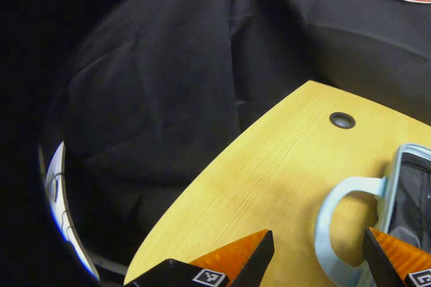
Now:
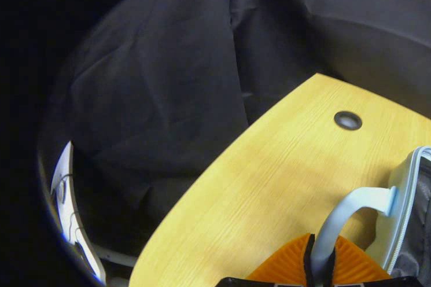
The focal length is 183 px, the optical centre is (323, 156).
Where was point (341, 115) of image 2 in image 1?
[335, 116]
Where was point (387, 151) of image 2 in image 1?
[380, 146]
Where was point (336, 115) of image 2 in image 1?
[330, 116]
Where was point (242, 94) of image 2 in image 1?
[236, 101]
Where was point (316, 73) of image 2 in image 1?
[308, 81]
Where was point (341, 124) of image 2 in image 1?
[336, 123]
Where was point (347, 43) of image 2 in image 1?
[338, 51]
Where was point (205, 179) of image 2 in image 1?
[205, 174]
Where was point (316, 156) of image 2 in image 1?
[315, 151]
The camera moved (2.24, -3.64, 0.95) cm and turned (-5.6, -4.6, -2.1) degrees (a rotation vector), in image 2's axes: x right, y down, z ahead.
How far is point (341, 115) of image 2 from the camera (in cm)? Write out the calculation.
Match in image 1: (335, 116)
Lens distortion: too large to triangulate
Depth by eye: about 33.2 cm
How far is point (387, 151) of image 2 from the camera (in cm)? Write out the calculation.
Match in image 1: (380, 146)
Lens distortion: small
Corrected for the turn = (380, 146) rotated by (5.6, 4.6, 2.1) degrees = (398, 130)
Disparity in y = 130 - 151 = -21 px
Pixels from centre = 130 - 156 = -26 px
Depth = (focal length * move down - pixels from centre * move ahead) / disparity = (183 * (-3.64) - (-26) * 0.95) / (-21) = (-666.12 - (-24.7)) / (-21) = -641.42 / (-21) = 30.5 cm
